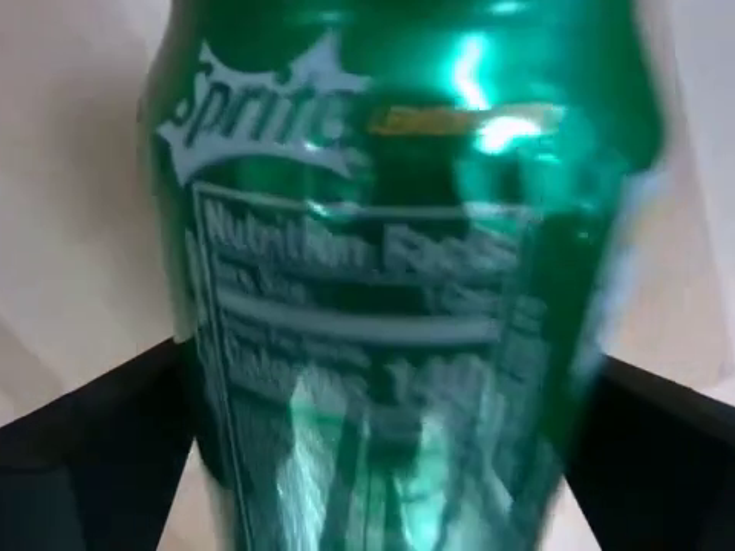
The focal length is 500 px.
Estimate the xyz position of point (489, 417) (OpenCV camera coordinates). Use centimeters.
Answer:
(1.6, 1.9, 6.8)

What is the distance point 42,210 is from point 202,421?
0.069 metres

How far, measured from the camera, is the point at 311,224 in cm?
6.0

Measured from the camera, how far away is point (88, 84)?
95 mm

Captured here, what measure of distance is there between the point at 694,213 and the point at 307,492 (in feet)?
0.334

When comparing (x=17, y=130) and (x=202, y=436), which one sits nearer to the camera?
(x=202, y=436)

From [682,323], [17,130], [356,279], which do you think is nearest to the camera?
[356,279]

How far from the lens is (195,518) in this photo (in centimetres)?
16.1

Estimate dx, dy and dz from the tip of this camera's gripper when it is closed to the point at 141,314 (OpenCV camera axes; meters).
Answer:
(-0.059, -0.008, 0.011)

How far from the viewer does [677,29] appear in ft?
0.315

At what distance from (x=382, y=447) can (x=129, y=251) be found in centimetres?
8.0

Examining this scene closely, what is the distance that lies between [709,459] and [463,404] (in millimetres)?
31

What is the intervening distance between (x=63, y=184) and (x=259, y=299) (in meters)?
0.071

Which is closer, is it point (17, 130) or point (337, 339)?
point (337, 339)

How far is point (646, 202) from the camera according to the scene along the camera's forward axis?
112 millimetres

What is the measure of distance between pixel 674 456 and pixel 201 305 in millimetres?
68

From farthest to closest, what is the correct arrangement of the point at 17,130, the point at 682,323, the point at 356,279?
1. the point at 682,323
2. the point at 17,130
3. the point at 356,279

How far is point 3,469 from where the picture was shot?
4.7 cm

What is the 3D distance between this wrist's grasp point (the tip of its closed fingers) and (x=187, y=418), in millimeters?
41

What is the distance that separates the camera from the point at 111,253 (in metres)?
0.113

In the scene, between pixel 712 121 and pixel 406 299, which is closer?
pixel 406 299

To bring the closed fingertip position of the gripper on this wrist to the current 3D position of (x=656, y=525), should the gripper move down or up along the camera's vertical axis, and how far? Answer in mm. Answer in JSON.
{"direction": "down", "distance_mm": 18}

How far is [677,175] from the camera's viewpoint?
11.0 centimetres

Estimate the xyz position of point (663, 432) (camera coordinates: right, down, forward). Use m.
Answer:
(0.041, 0.022, 0.072)

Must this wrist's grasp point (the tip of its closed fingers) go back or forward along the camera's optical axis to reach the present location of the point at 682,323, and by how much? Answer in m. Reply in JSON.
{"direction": "forward", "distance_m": 0.018}

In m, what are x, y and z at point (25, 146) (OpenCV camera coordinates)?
(-0.073, -0.028, 0.100)

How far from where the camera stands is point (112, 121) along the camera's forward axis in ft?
0.323
